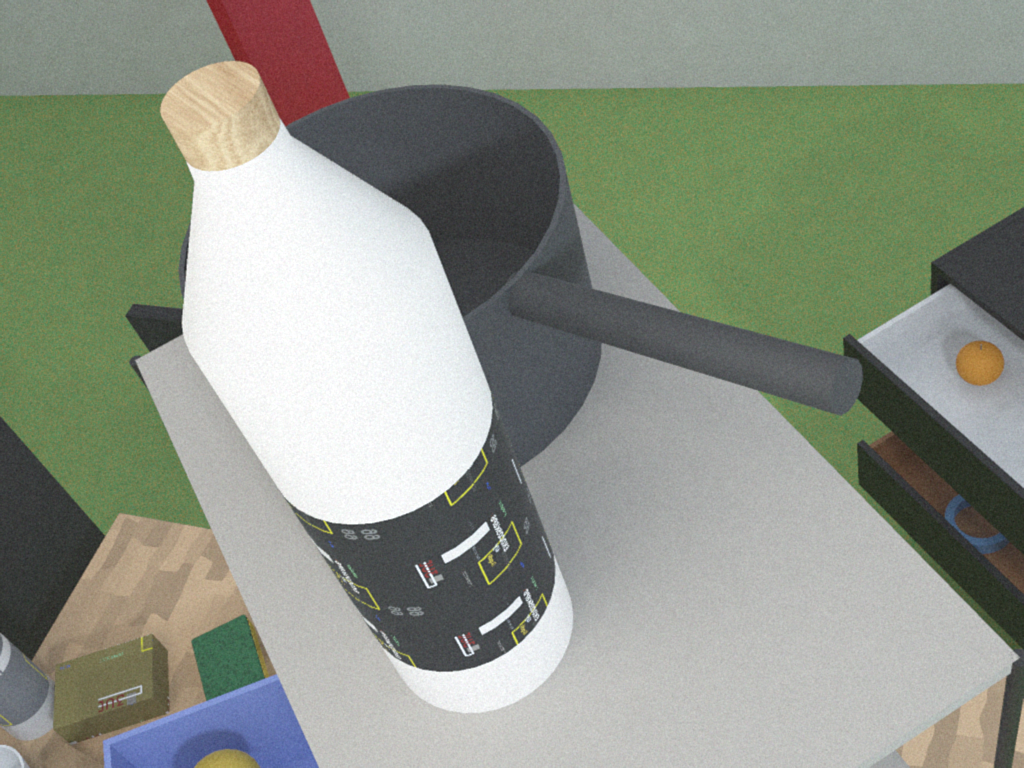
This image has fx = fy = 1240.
Looking through the camera, the sponge at <229, 657> is about 1.5 m away.
The distance between the lens and the box at <111, 689> is 1.5 m.
Along the camera's viewing axis, the point at <43, 706> is 1.5 m out.
In the comparison between the point at <108, 747> and the bottle at <364, 399>, the closer to the camera is the bottle at <364, 399>.
Measured from the camera, the point at <284, 702> is 1.3 m away.
Measured in 3D, the distance from the sponge at <229, 657> to the bottle at <364, 399> is 1.1 m.
Of the two, the point at <558, 118> and the point at <390, 419>, the farther is the point at <558, 118>.
By my estimate, the point at <638, 221> is 3.0 m from the camera.
